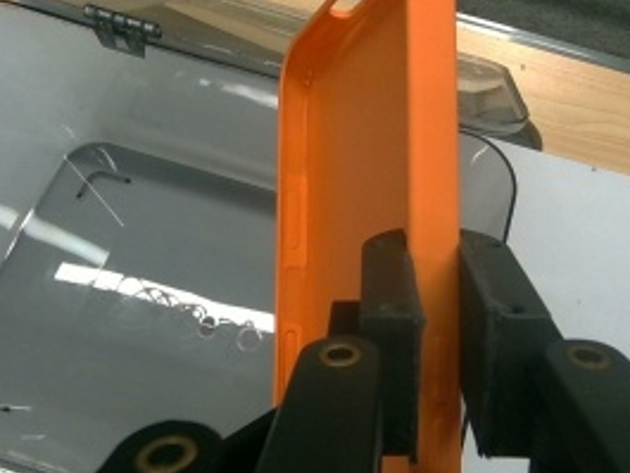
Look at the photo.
Compare pixel (x=22, y=438) with pixel (x=167, y=148): which one is closer to the camera? Tell me briefly.
Looking at pixel (x=22, y=438) and pixel (x=167, y=148), what sits nearer the lens is pixel (x=22, y=438).

what's the real distance pixel (x=505, y=191) to pixel (x=167, y=148)
[inches] Tell me briefly.
A straight line from pixel (x=505, y=191) to pixel (x=167, y=148) would be 7.8 inches long.

Depth to pixel (x=429, y=367), please. [inches] Tell me briefly.
The z-distance from the camera to pixel (x=429, y=367) is 3.5 inches.

Work out how far pixel (x=505, y=191) is from the camera's viewpoint. [inches] Tell me briefly.
From the viewpoint of this photo, pixel (x=505, y=191) is 7.5 inches away.

From the camera, how far is pixel (x=519, y=341)? [inches] Tell me briefly.
The camera sees pixel (x=519, y=341) at a depth of 2.7 inches.

depth of pixel (x=405, y=355)
[inches] Tell me briefly.
The z-distance from the camera to pixel (x=405, y=355) is 2.9 inches.

